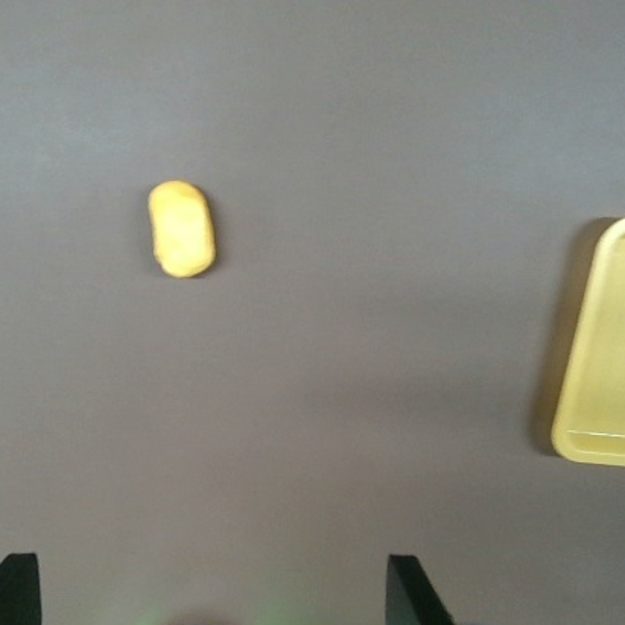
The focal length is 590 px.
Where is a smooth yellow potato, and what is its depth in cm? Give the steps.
Position in the image: (183, 244)
Edges: (176, 182), (187, 277)
Apparent size = sqrt((187 - 176)^2 + (277 - 182)^2) = 96 px
Actual size ≈ 9.1 cm
Distance from the camera = focal length * actual size / apparent size = 590 * 9.1 / 96 = 55.9 cm
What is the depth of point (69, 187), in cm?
60.5
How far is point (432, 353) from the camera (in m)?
0.636
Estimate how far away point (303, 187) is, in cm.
59.6
